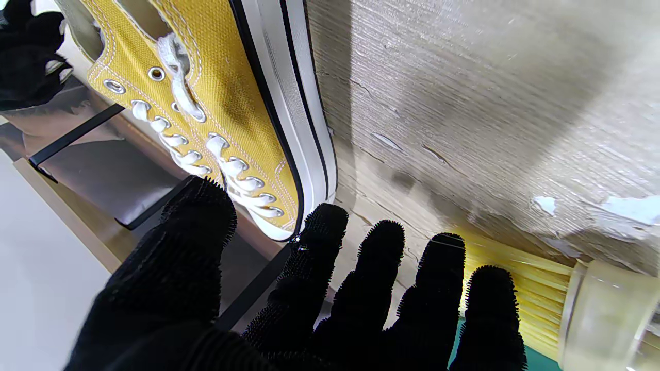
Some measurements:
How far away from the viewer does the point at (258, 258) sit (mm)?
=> about 524 millimetres
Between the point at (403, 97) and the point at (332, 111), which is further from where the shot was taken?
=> the point at (332, 111)
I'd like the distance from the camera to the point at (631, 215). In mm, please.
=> about 89 millimetres
